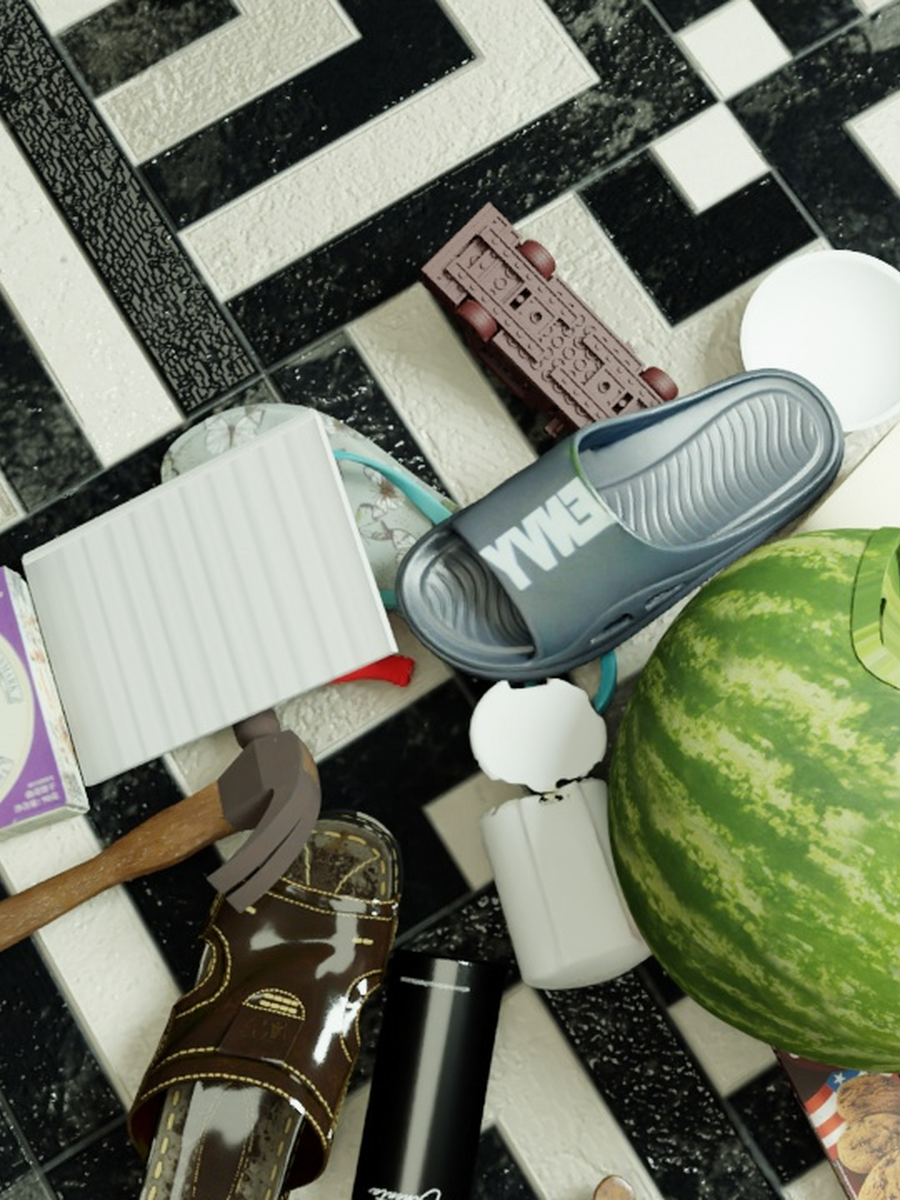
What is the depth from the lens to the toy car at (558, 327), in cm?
89.2
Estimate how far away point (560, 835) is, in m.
0.78
